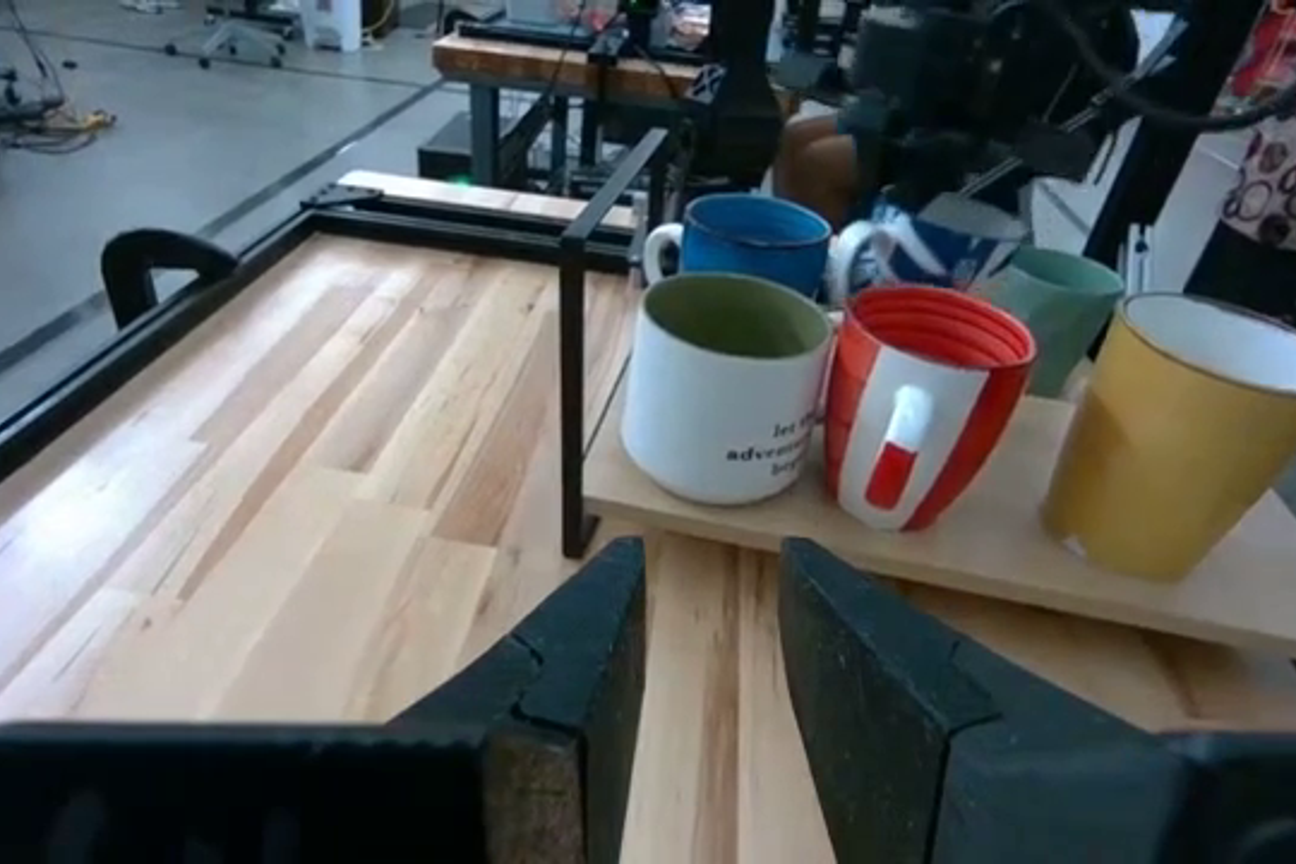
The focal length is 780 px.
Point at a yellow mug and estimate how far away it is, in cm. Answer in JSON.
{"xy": [1213, 394], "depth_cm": 32.0}
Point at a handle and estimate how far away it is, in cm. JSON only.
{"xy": [910, 423], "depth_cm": 32.6}
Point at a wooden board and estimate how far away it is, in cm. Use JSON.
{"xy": [1266, 598], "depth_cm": 38.6}
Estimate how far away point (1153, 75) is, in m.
0.60
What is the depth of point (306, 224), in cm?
72.1
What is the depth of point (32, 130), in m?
3.36
